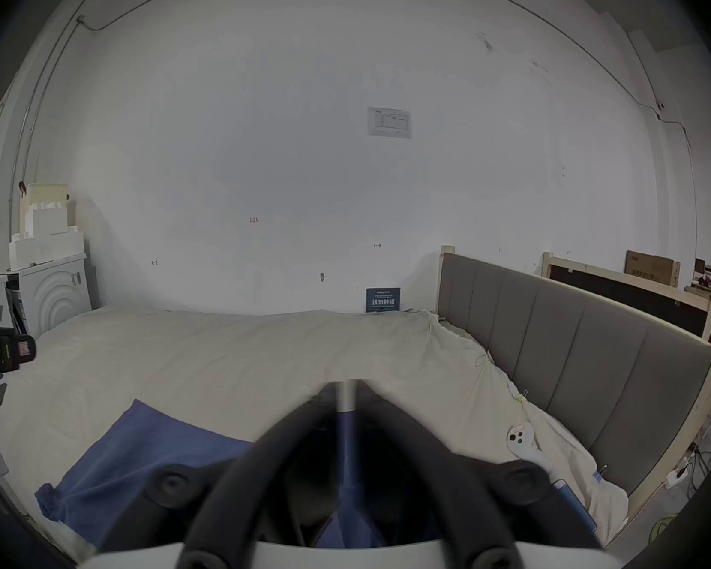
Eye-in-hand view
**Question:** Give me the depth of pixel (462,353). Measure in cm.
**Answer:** 72.4cm.

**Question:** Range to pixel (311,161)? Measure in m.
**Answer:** 1.058m.

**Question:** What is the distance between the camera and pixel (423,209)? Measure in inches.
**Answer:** 45.9in.

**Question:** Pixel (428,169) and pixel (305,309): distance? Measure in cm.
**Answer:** 95.9cm.

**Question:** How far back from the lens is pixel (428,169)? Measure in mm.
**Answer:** 1120mm.

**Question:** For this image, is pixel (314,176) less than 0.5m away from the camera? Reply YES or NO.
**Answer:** NO.

